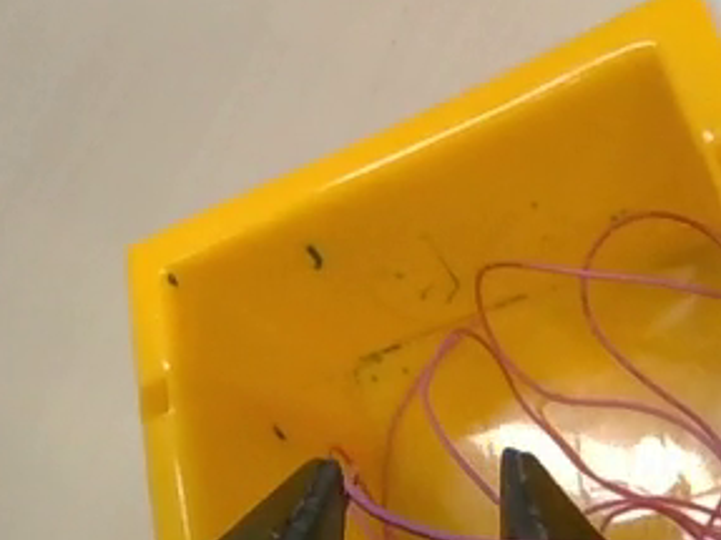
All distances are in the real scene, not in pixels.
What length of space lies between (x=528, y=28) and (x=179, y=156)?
11.7 centimetres

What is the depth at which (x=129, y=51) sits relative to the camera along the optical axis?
352mm

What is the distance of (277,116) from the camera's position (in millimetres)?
308

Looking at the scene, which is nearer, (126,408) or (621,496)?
(621,496)

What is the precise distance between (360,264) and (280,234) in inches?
0.81

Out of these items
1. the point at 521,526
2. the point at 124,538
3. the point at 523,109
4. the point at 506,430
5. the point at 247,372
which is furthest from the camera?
the point at 124,538

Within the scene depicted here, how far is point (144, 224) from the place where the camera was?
31.9 centimetres

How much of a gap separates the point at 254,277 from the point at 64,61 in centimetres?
20.0

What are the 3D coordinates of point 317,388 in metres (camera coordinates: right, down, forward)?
(-0.010, 0.028, 0.235)

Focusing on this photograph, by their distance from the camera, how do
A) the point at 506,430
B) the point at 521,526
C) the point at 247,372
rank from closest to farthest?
the point at 521,526 → the point at 247,372 → the point at 506,430

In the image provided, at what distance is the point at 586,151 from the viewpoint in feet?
0.599

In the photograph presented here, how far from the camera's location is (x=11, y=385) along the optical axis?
32.3 centimetres

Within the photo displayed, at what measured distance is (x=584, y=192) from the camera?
0.194 metres

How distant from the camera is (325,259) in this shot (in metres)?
0.201

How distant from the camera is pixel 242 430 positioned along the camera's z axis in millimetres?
197

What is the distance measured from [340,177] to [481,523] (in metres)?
0.092

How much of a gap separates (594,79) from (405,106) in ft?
0.396

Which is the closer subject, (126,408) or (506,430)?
(506,430)

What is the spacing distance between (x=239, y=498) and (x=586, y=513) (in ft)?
0.259

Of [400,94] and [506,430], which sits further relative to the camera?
[400,94]

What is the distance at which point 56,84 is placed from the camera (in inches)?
14.39

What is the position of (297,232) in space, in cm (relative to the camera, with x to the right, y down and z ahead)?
(-1.2, -0.7, 19.3)

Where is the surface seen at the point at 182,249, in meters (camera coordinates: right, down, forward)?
(-0.034, -0.004, 0.196)
